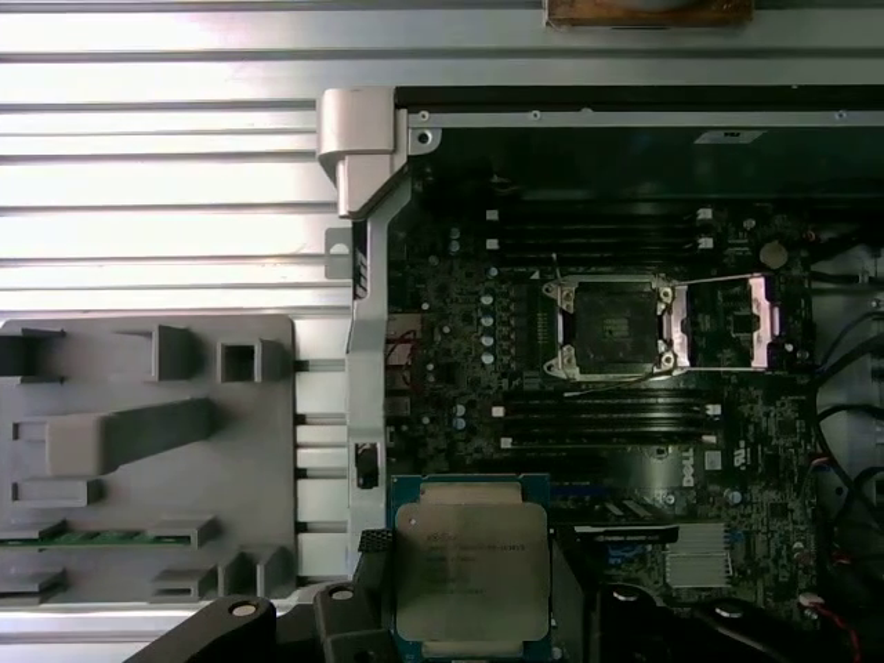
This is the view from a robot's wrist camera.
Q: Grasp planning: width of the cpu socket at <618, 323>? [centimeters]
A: Approximately 8.7 centimeters.
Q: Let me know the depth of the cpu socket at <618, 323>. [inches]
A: Its depth is about 15.3 inches.
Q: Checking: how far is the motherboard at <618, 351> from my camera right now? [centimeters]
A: Approximately 38.6 centimeters.
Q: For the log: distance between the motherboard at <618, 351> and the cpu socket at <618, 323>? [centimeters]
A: Somewhere around 2.0 centimeters.
